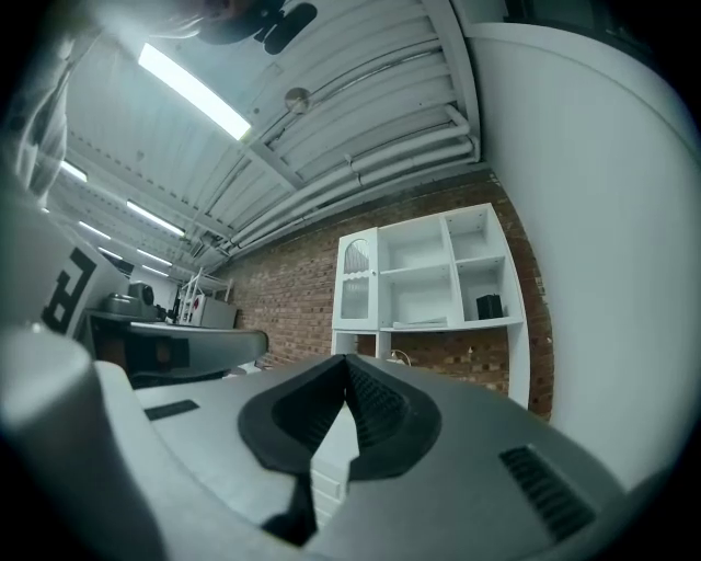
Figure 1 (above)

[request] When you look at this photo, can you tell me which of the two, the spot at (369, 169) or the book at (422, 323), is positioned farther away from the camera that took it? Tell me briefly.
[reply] My answer is the spot at (369, 169).
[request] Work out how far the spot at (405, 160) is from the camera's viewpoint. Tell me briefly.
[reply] It's about 114.2 cm away.
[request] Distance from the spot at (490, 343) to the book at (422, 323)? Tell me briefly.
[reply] Straight line: 47.7 cm.
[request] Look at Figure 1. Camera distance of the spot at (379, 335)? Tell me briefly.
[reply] It's about 82.1 cm away.
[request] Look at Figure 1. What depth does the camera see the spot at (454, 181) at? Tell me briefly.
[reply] Roughly 119.4 cm from the viewpoint.
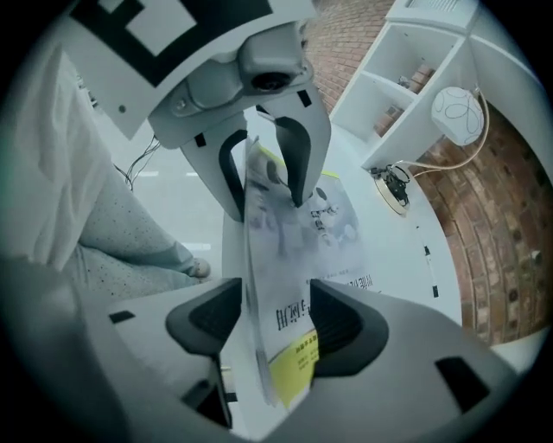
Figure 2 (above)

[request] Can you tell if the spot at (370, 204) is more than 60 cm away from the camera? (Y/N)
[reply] N.
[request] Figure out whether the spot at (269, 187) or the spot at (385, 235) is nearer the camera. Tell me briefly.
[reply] The spot at (269, 187).
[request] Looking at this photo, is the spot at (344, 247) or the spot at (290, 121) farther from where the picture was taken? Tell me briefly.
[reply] The spot at (344, 247) is further away.
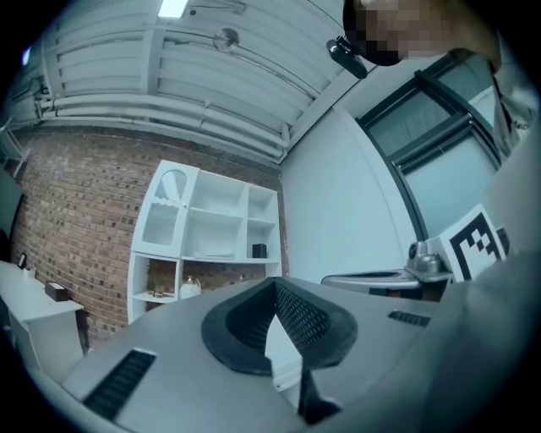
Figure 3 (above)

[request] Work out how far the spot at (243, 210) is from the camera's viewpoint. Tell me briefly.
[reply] 98.0 cm.
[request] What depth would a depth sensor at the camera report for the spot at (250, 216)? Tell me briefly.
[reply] I'd say 122.2 cm.
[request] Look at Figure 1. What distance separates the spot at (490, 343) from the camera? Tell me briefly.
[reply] Approximately 72.0 cm.
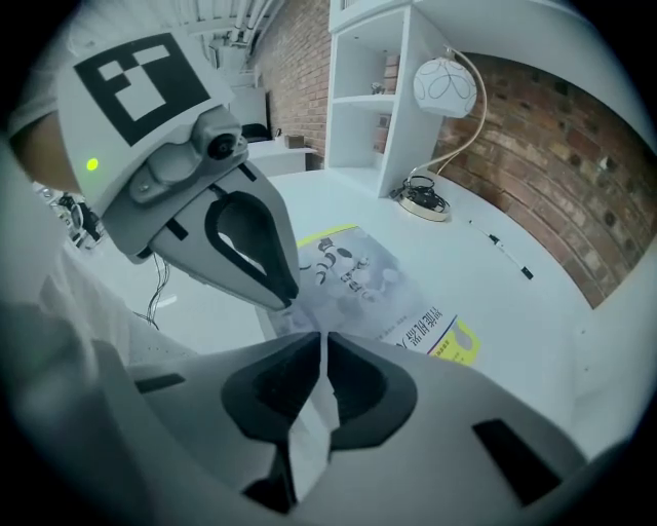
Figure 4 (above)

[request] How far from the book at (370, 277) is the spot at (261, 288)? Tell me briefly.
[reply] I'd say 13.5 cm.
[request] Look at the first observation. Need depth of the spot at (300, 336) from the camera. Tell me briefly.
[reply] Roughly 148.1 cm from the viewpoint.
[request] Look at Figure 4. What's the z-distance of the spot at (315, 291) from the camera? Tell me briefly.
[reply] Close to 17.9 cm.
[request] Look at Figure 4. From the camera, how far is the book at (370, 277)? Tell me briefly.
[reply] It's 19.2 cm away.
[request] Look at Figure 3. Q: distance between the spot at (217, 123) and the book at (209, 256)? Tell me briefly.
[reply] About 129.3 cm.
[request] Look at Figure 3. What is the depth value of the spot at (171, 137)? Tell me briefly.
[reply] Somewhere near 111.6 cm.
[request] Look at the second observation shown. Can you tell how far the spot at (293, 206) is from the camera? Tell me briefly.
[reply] It's 15.9 cm away.
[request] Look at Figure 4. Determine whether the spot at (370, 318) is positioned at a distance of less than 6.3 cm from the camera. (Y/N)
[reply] N.
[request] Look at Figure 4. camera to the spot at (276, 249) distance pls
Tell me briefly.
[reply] That's 12.0 cm.
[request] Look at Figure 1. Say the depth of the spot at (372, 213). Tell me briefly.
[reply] Somewhere near 154.3 cm.
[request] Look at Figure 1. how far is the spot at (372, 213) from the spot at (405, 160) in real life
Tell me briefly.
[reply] The distance is about 56.3 cm.
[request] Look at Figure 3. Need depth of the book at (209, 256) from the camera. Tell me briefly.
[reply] I'd estimate 69.6 cm.
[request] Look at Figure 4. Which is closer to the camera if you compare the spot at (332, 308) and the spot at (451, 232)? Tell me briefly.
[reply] the spot at (332, 308)
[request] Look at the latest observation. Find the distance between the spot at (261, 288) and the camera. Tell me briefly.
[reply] I'd estimate 10.2 cm.
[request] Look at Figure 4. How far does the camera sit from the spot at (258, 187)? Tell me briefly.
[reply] Somewhere near 10.7 cm.
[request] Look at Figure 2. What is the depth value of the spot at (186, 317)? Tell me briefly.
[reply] Estimated at 3.3 cm.
